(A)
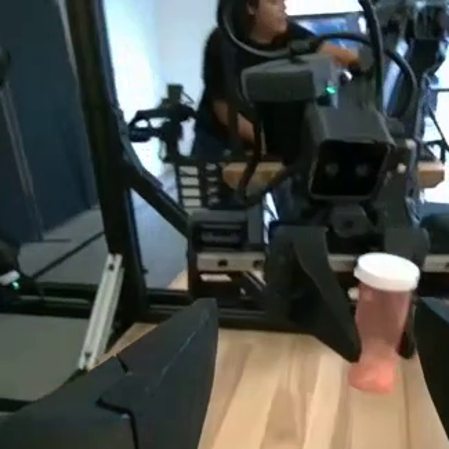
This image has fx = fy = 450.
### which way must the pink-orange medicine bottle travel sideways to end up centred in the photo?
left

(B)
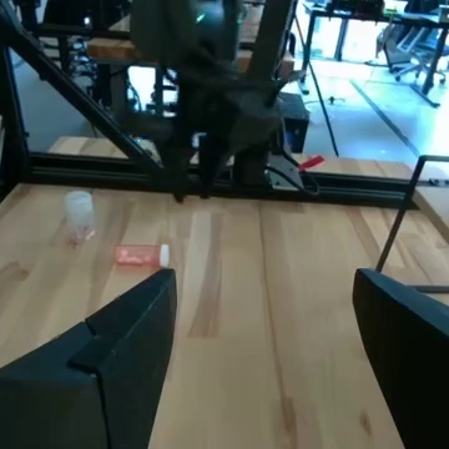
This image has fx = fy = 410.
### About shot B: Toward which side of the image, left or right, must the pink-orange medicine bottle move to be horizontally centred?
right

